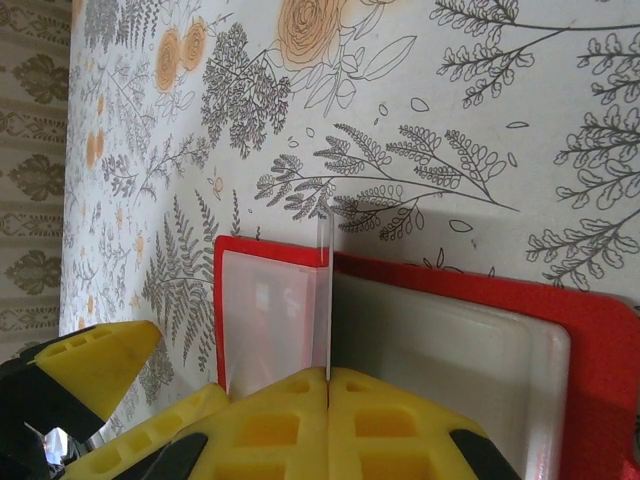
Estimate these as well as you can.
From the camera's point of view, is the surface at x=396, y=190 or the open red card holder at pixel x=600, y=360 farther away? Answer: The surface at x=396, y=190
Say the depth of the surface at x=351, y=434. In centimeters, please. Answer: ~6.3 cm
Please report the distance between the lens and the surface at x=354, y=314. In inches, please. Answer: ~4.9 in
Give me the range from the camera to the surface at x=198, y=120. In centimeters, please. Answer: ~21.8 cm
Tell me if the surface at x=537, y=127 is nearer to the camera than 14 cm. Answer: Yep
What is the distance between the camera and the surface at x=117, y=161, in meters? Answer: ~0.336 m
